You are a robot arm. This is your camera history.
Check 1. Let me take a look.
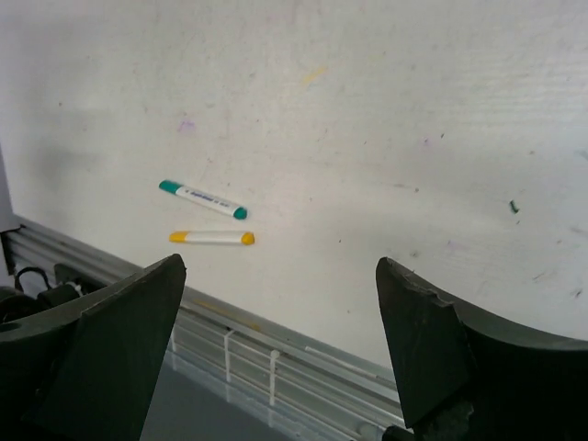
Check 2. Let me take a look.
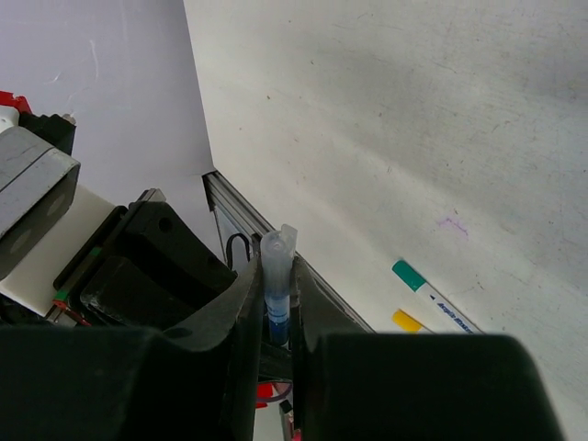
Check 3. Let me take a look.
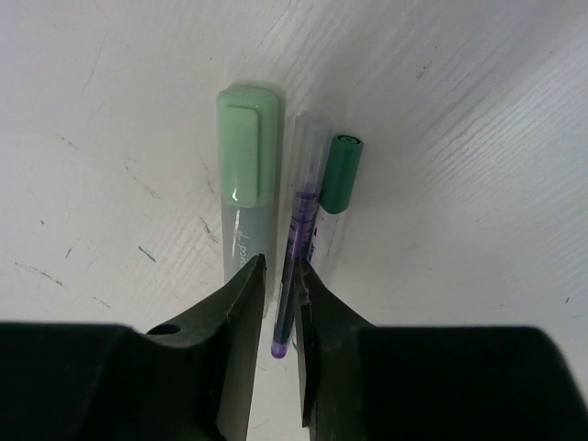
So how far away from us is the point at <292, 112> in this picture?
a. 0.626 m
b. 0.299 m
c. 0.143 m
c.
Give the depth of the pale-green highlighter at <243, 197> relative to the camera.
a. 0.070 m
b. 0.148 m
b.
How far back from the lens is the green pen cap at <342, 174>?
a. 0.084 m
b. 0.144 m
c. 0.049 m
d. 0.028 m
b.
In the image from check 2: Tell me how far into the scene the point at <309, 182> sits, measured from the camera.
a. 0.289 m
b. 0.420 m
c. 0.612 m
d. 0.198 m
b.
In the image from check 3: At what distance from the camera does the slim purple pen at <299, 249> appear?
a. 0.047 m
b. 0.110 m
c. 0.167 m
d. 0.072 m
c.
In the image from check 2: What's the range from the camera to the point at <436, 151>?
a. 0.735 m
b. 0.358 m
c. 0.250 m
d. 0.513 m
c.
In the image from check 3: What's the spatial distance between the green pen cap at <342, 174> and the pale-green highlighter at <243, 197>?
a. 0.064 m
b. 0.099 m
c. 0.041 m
c.
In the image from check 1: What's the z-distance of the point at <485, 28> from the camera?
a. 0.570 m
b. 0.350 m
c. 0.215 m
c.
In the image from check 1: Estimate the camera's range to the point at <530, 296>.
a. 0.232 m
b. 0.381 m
a.
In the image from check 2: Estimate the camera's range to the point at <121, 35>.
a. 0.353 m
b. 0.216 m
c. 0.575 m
c.
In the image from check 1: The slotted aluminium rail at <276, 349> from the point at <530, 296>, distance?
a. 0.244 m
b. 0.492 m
a.
